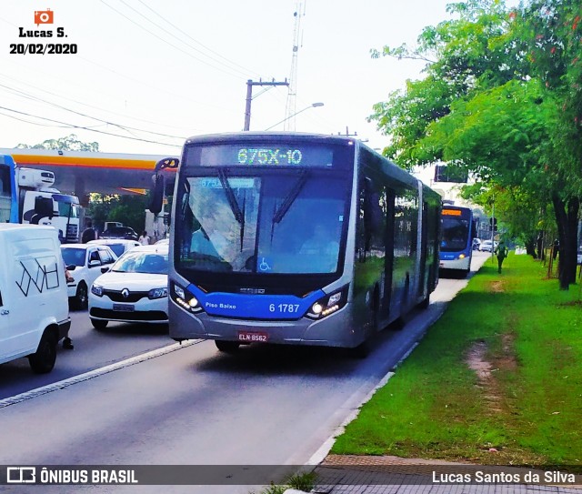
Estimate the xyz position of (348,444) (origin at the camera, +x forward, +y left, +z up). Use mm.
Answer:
(7996, -523, -1787)

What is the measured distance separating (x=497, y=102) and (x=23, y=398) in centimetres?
1728

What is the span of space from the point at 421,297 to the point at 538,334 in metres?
5.50

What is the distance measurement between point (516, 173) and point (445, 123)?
293cm

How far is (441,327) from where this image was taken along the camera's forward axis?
18875mm

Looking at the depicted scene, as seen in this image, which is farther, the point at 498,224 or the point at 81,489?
the point at 498,224

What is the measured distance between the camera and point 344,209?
12.6 m

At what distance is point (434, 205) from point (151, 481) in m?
19.8

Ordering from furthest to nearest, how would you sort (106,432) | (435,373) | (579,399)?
(435,373) → (579,399) → (106,432)

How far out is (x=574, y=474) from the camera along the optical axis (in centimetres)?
706

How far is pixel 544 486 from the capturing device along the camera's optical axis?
6637 mm

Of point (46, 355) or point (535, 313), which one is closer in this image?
point (46, 355)

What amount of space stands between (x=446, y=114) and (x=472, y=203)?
2078cm

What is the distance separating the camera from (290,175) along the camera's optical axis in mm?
12648

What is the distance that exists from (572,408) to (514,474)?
10.8 feet

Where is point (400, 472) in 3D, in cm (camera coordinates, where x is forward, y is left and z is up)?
(704, -87, -180)

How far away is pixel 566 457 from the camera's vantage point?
7.65 metres

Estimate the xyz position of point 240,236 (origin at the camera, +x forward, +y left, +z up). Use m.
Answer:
(12.52, 0.72, 0.14)

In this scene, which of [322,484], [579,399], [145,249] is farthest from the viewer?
[145,249]

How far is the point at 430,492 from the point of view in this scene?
639 centimetres

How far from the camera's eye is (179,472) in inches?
287

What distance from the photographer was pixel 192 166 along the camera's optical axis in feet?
42.5

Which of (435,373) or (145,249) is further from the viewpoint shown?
(145,249)
